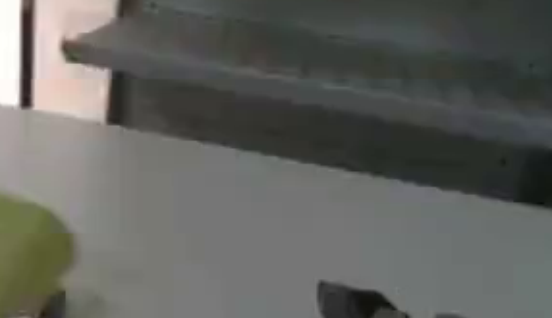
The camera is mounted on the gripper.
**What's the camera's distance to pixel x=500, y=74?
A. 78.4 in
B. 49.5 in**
B.

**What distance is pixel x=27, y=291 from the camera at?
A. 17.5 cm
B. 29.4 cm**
B.

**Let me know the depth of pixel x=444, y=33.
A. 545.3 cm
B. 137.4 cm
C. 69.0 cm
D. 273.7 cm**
B.

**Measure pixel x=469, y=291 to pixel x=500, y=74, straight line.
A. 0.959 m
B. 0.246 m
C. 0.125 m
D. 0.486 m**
A.

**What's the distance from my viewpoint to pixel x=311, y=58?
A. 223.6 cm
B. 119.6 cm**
B.

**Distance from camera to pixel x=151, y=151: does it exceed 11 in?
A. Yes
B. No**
A.

